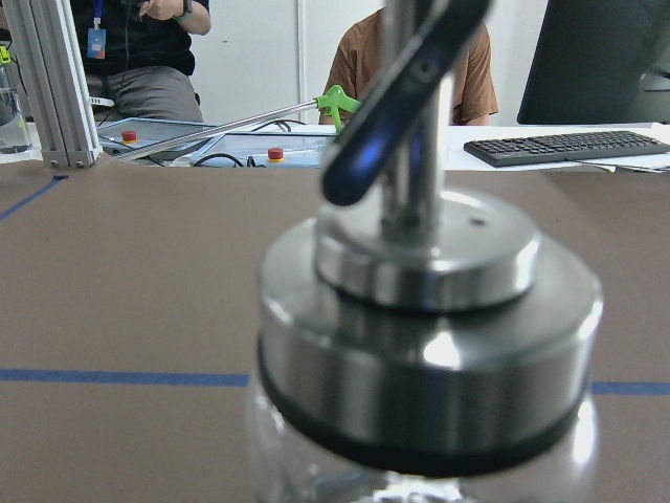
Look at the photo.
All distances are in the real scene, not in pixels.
Distance (the spot at pixel [409, 22], the spot at pixel [110, 269]) ... 353 millimetres
camera-nearest of the spot at pixel [110, 269] and the spot at pixel [70, 199] ... The spot at pixel [110, 269]
depth of the spot at pixel [377, 285] ... 169 millimetres
viewer distance to the spot at pixel [483, 215] ... 210 millimetres
dist the spot at pixel [70, 199] to the spot at pixel [483, 215] ... 490 millimetres
distance from camera to the spot at pixel [54, 197] ... 546 millimetres
the spot at pixel [150, 80] depth value ... 1464 millimetres
